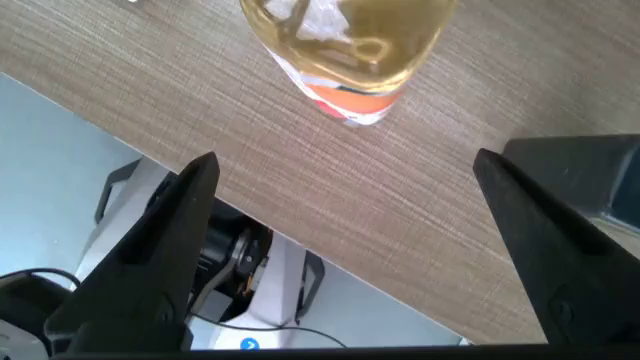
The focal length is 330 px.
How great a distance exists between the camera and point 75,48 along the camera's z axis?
0.219 metres

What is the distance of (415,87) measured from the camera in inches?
8.43

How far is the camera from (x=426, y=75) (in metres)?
0.213

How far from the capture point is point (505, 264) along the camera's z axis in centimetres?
21.8

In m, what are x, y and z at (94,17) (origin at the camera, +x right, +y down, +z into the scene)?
(-0.150, -0.107, 0.217)

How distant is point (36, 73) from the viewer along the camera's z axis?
0.728ft

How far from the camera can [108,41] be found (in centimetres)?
21.8

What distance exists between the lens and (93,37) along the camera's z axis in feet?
0.715

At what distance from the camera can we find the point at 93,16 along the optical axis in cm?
21.7

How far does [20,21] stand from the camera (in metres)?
0.221

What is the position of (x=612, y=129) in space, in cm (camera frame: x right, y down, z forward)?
(18.3, -3.0, 20.3)

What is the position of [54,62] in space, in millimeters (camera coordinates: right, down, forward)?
(-180, -78, 221)
